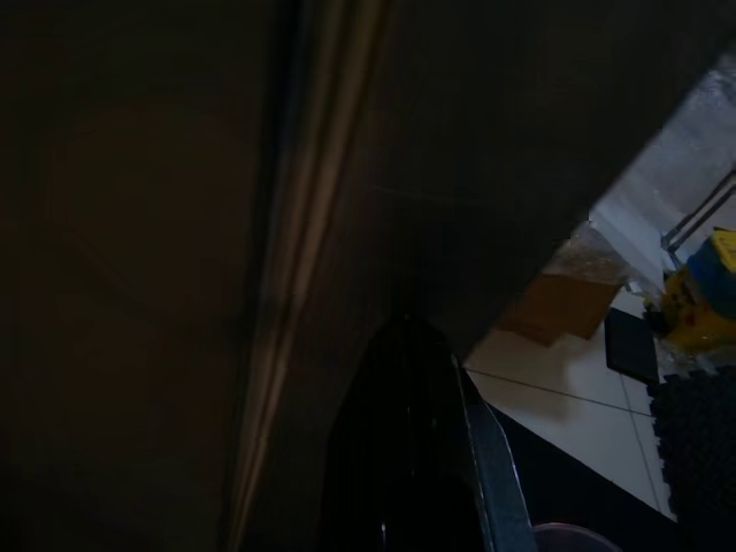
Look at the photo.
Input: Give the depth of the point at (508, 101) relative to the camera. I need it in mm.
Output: Around 69 mm.
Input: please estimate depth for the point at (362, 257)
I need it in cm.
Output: Roughly 9.0 cm.
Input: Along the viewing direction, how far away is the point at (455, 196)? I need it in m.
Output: The camera is 0.081 m from the point at (455, 196).
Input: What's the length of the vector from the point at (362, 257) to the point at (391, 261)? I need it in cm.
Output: That's roughly 0.6 cm.
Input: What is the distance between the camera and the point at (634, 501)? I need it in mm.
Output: About 913 mm.
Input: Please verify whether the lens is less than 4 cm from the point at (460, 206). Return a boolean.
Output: False
